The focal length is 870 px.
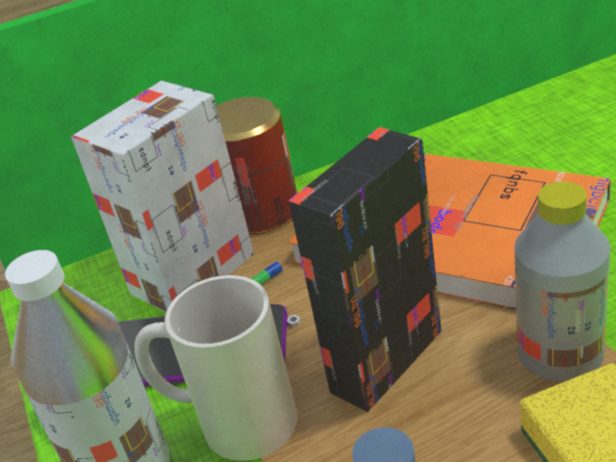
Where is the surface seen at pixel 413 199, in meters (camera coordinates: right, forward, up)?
(0.071, 0.591, 0.021)

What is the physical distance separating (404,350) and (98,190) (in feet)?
0.908

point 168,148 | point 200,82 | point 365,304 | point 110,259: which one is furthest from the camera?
point 200,82

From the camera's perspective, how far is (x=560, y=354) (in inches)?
23.89

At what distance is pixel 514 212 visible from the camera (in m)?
0.749

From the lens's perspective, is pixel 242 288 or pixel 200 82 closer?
pixel 242 288

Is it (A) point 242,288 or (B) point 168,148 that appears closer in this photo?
(A) point 242,288

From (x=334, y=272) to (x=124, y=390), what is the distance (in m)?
0.150

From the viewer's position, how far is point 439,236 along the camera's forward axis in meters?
0.740

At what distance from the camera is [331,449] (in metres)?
0.608

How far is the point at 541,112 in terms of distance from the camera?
3.016ft

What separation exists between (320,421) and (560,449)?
0.565ft

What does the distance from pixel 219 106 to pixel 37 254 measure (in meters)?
0.334

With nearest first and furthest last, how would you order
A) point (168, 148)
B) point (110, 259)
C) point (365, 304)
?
1. point (365, 304)
2. point (168, 148)
3. point (110, 259)

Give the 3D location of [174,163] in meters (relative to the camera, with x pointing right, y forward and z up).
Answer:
(-0.106, 0.692, 0.054)

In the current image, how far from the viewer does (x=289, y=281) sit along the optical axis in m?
0.762

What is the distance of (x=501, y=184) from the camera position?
0.785 m

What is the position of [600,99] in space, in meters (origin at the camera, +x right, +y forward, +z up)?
(0.308, 0.920, 0.138)

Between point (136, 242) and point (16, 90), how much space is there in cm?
37.2

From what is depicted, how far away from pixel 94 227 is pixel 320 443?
596mm

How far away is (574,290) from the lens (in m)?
0.571

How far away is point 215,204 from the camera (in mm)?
741
